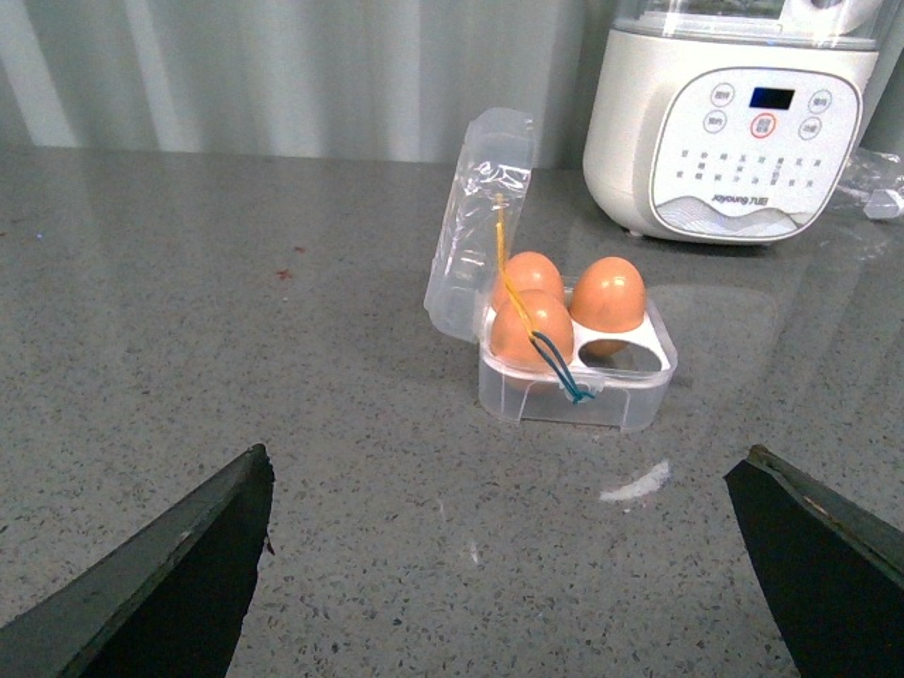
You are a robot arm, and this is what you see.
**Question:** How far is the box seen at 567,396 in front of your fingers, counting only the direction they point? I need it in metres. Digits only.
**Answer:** 0.143

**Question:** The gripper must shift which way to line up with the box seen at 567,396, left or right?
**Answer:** right

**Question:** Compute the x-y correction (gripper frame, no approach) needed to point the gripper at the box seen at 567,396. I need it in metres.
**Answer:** 0.046 right; 0.084 down

